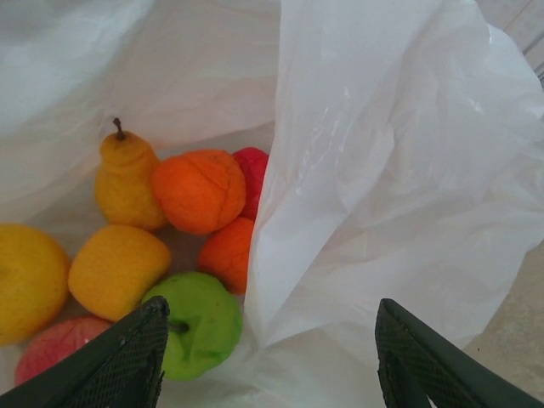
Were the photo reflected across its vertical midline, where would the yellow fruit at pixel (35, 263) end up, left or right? right
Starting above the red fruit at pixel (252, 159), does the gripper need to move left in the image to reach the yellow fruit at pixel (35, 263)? yes
